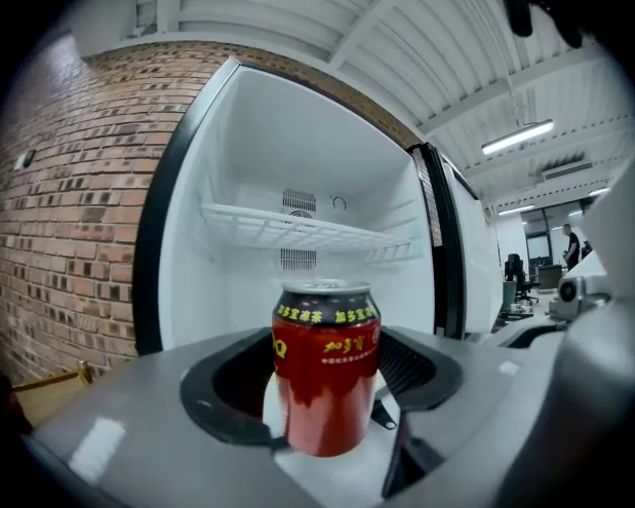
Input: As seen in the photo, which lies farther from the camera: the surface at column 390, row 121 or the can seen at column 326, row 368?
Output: The surface at column 390, row 121.
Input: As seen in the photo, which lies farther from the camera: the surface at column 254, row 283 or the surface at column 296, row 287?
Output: The surface at column 254, row 283.
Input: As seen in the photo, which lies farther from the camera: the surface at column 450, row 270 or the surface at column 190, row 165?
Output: The surface at column 450, row 270.
